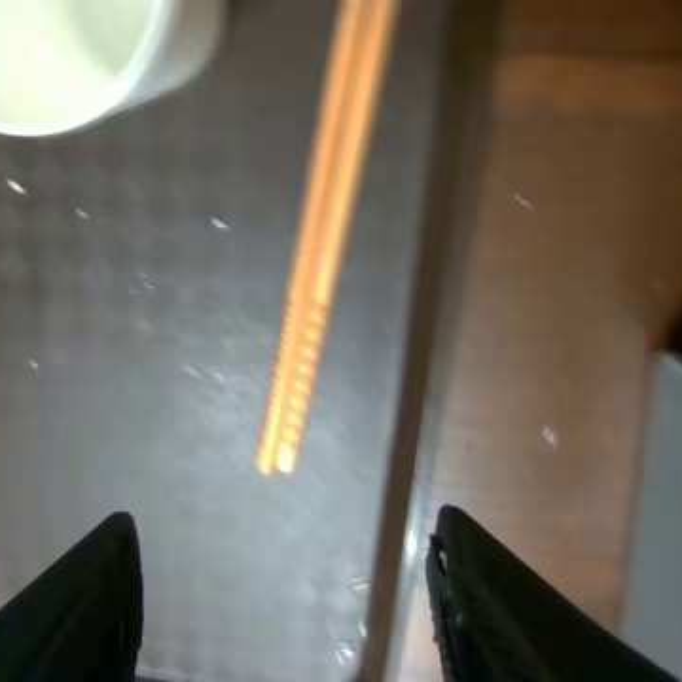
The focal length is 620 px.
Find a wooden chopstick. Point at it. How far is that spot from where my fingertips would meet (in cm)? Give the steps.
Where the fingertips would meet: pixel (273, 564), depth ≈ 9.5 cm
Wooden chopstick: pixel (300, 324), depth ≈ 23.1 cm
Forward = object depth − fingertip depth = 23.1 − 9.5 = 13.6 cm
Right of the fingertips ≈ 1.0 cm
Down from the fingertips ≈ -4.0 cm
Total distance = √(forward² + right² + down²) = √(13.6² + 1.0² + (-4.0)²) = 14.2 cm
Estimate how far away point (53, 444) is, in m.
0.268
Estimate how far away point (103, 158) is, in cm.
22.1
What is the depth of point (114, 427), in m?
0.260
